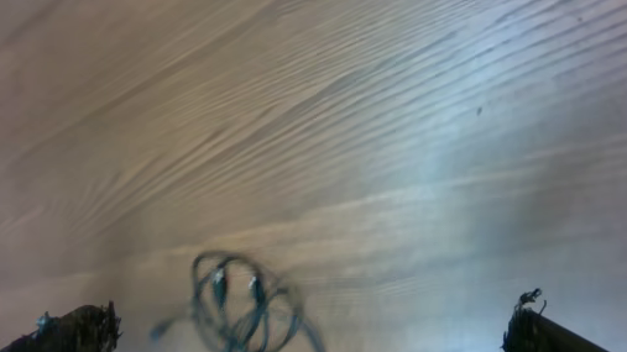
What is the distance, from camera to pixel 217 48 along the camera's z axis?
17.50 inches

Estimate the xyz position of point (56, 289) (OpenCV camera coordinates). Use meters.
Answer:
(-0.417, 0.185, 0.644)

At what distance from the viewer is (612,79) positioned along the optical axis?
295mm

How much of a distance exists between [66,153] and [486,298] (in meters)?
0.58

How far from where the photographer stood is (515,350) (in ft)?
0.30

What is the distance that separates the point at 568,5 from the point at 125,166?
513 mm

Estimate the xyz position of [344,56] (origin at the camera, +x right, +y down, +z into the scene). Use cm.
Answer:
(2.9, -11.4, 38.2)

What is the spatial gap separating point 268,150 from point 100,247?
1.073 ft

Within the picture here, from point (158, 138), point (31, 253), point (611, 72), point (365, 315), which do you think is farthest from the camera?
point (31, 253)

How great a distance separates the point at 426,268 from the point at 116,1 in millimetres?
481

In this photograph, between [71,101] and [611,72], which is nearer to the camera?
[611,72]

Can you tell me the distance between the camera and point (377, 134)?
0.38m

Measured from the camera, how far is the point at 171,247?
1.693 feet

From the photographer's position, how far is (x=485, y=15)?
1.070 feet

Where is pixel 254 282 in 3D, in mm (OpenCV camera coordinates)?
(-69, 124, 466)

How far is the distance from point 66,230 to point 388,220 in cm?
50.6

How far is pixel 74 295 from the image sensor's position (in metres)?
0.62

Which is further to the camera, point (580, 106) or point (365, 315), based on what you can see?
point (365, 315)

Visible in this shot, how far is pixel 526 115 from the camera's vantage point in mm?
323

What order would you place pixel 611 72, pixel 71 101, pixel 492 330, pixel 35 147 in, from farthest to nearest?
1. pixel 35 147
2. pixel 71 101
3. pixel 492 330
4. pixel 611 72

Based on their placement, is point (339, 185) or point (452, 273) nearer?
point (452, 273)

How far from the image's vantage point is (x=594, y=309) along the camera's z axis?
32.0 centimetres

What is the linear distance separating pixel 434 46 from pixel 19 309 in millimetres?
800
